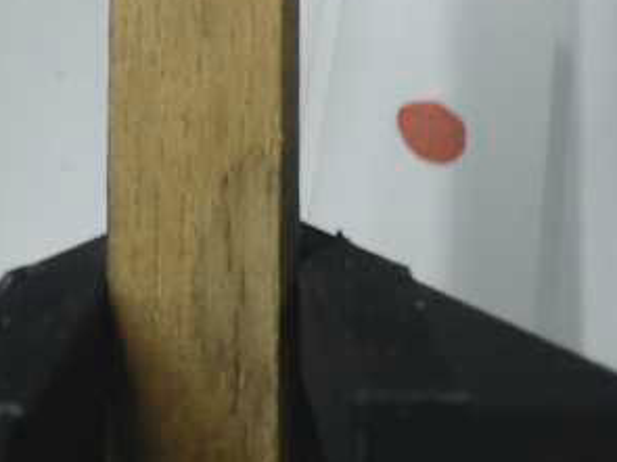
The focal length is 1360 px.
> distance pixel (344, 147) and pixel (1, 352)
Measure in millimetres.
210
> What's the depth of pixel (513, 122) in this frame in millimetres?
319
> By what amount is pixel (561, 304) deeper than pixel (189, 274) in millimetres?
207
> Am I right that pixel (344, 147) is closer to the camera than pixel (199, 364), or not?
No
> In the actual world, pixel (561, 304) is how far from pixel (189, 274) in millimetres?
219
> Which is the far one, pixel (1, 352) or pixel (442, 7)?
pixel (442, 7)
> If I drew a straight line from pixel (442, 7) to pixel (199, 364), how long would it be in millimetres?
218
